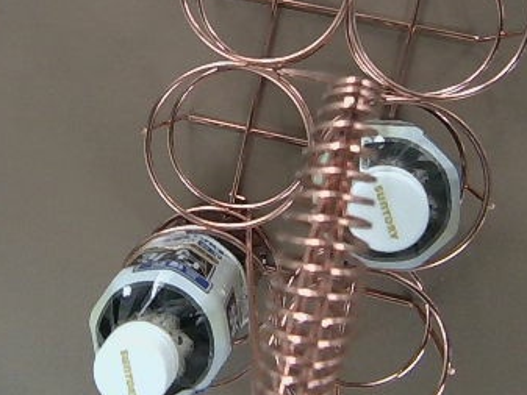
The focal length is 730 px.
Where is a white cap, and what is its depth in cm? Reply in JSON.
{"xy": [136, 364], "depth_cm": 27.8}
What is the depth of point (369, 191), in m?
0.290
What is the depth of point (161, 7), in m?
0.484
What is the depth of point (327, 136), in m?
0.296
